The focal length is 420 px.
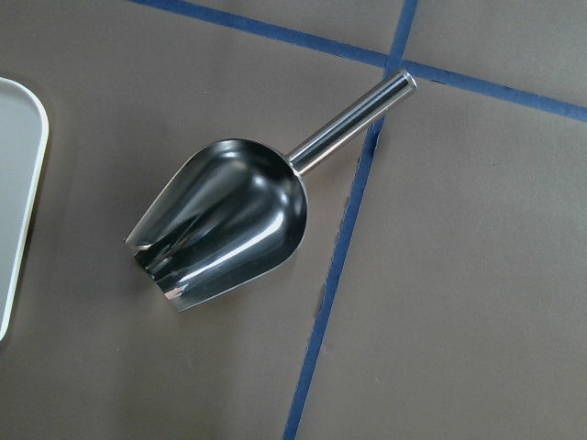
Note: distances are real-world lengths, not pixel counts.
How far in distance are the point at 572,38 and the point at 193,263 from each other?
33.3 centimetres

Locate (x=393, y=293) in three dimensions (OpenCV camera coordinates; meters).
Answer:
(0.080, 0.060, 0.340)

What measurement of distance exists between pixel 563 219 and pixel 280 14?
27.1 centimetres

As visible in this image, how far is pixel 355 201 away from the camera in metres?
0.333

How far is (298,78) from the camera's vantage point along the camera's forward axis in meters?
0.325

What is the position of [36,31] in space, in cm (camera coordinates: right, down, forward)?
(-19.9, -14.4, 32.5)

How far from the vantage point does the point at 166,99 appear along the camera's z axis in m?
0.328

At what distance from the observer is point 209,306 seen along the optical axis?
0.344 meters

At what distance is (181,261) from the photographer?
0.325 meters

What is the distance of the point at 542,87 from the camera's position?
322mm

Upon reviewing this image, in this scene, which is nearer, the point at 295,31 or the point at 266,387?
the point at 295,31

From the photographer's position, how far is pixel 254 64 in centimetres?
32.4

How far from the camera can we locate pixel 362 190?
13.08 inches

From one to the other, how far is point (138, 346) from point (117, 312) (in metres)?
0.034

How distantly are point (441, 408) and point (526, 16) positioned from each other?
1.034ft

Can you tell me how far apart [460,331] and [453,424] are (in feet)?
0.263

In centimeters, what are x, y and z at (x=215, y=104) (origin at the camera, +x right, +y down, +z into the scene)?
(-6.1, -8.9, 32.8)

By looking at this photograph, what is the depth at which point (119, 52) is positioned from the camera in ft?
1.069

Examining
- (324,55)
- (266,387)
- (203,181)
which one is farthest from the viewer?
(266,387)

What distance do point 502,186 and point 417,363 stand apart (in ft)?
0.514

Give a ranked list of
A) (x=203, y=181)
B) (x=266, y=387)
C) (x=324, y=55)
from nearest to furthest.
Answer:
(x=203, y=181) < (x=324, y=55) < (x=266, y=387)
